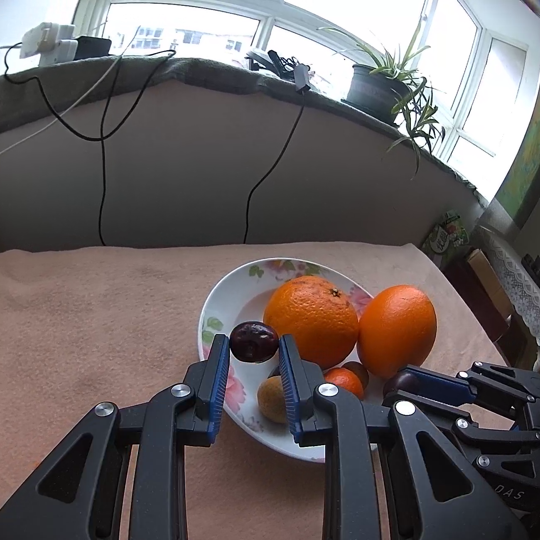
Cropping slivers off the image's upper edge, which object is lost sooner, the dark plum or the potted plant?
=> the potted plant
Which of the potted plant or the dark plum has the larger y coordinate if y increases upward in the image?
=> the potted plant
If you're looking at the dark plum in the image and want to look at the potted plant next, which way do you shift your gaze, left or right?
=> right
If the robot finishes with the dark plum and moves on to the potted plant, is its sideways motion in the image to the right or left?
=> right
